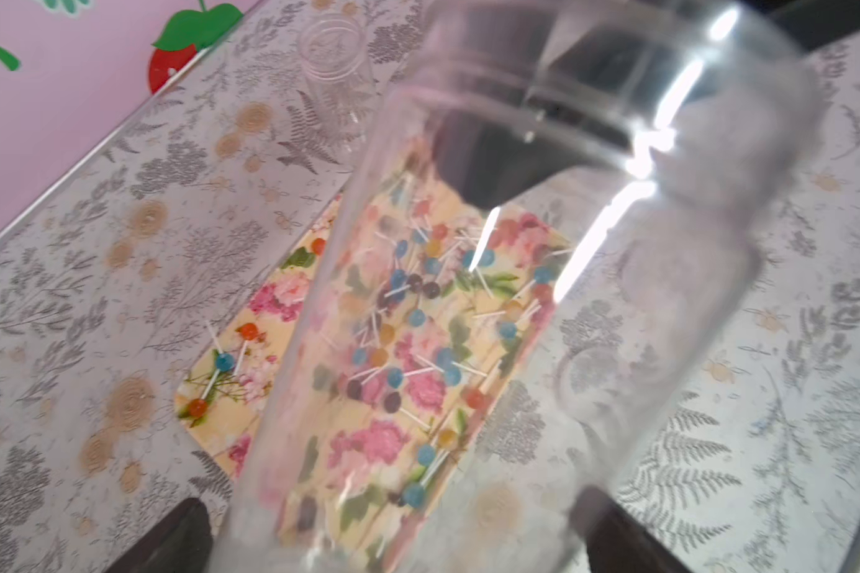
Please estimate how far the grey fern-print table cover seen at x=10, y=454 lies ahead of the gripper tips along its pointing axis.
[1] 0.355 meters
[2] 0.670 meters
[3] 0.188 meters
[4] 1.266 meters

[3]

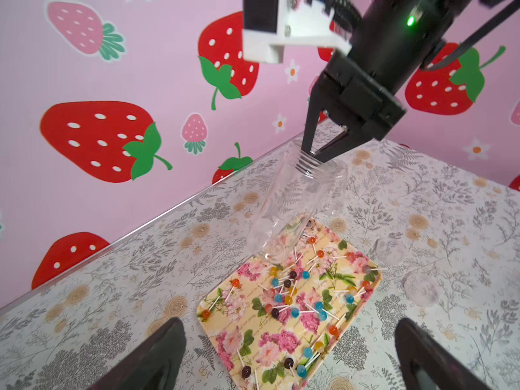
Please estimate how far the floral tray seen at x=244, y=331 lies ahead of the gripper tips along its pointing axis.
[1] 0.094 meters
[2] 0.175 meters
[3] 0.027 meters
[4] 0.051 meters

[2]

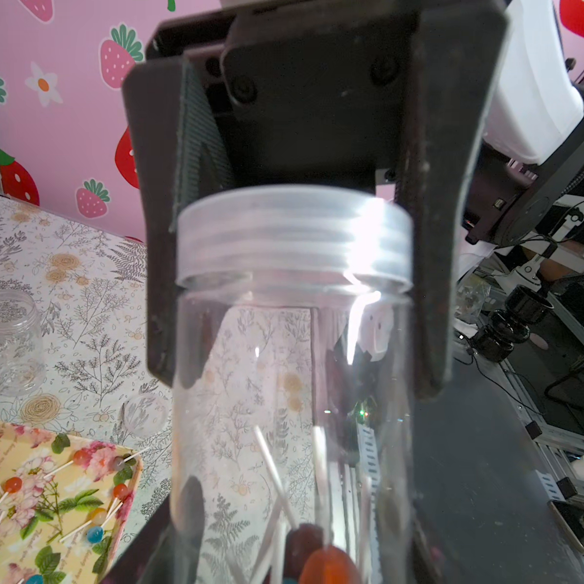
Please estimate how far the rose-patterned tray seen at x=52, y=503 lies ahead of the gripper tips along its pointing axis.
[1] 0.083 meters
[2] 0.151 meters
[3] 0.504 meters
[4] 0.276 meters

[2]

